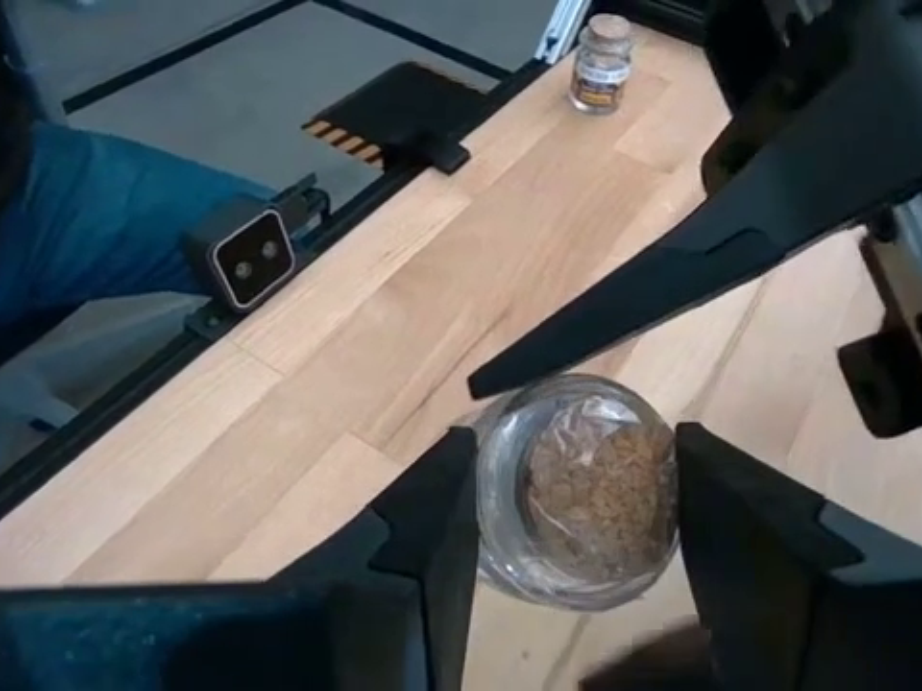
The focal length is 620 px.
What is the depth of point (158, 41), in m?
1.971
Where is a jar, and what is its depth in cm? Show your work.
Position in the image: (606, 39)
Edge pixels: (575, 59), (628, 67)
Size in pixels = sqrt((628 - 575)**2 + (67 - 59)**2) = 54 px
True size ~ 3.9 cm
Distance = focal length * true size / size in pixels = 620 * 3.9 / 54 = 44.8 cm
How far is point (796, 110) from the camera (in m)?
0.110
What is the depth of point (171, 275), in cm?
75.1
